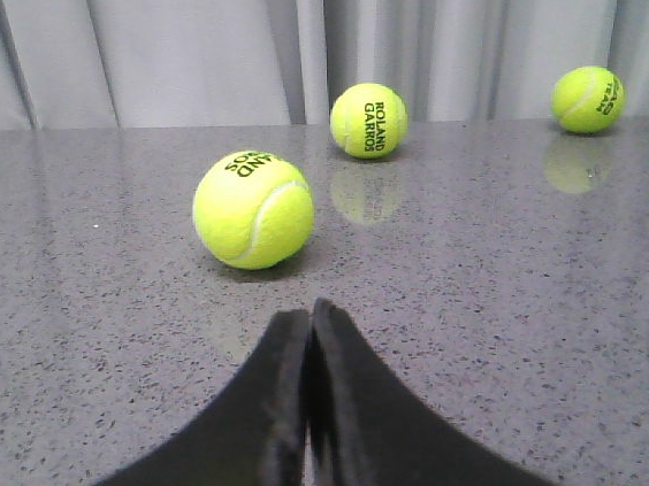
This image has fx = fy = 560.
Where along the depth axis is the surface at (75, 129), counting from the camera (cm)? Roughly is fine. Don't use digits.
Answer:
Sixty-four centimetres
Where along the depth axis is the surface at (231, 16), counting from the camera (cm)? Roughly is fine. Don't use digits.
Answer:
Fifty-nine centimetres
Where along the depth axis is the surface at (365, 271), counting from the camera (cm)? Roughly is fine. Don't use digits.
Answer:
Thirty-three centimetres
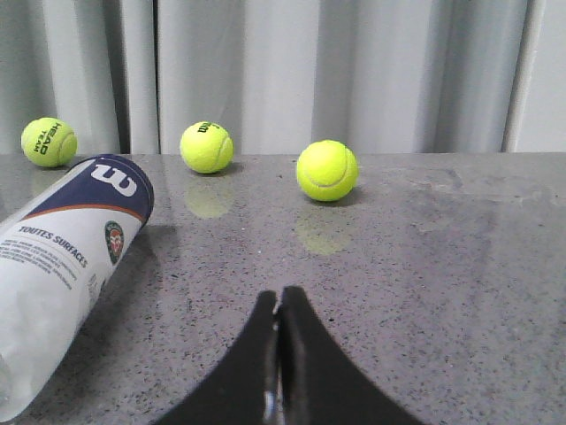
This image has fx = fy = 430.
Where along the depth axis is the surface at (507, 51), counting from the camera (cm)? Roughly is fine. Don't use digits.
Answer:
Sixty-three centimetres
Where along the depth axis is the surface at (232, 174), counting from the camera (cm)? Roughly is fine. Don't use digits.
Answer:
Fifty-seven centimetres
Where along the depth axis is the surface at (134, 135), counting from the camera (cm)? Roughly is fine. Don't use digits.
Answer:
Sixty-five centimetres
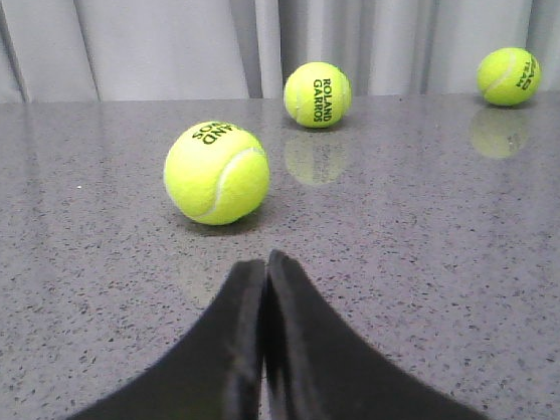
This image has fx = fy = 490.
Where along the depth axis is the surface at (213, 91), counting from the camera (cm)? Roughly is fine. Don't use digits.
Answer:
Sixty-three centimetres
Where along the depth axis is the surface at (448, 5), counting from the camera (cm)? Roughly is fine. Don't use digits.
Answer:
Fifty-nine centimetres
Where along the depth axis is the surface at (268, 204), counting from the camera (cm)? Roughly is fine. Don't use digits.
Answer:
Thirty-six centimetres
